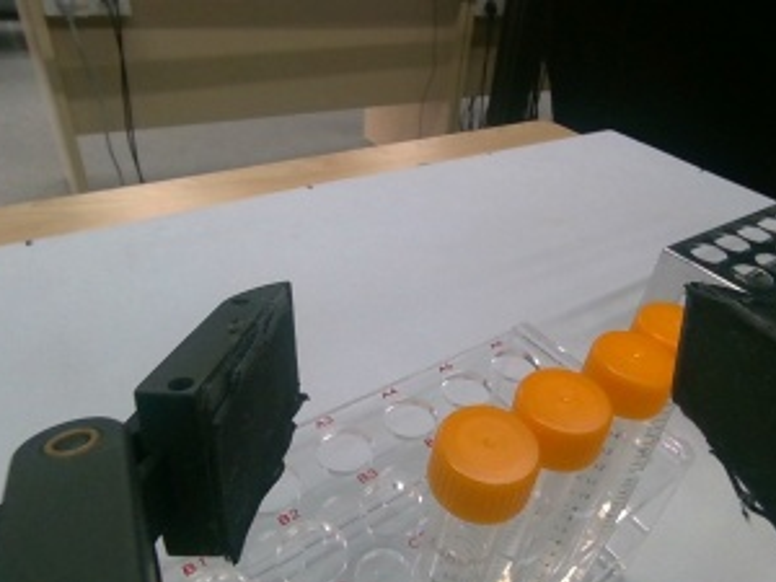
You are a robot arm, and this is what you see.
The orange cap at (485, 456) has a width of 2 cm.
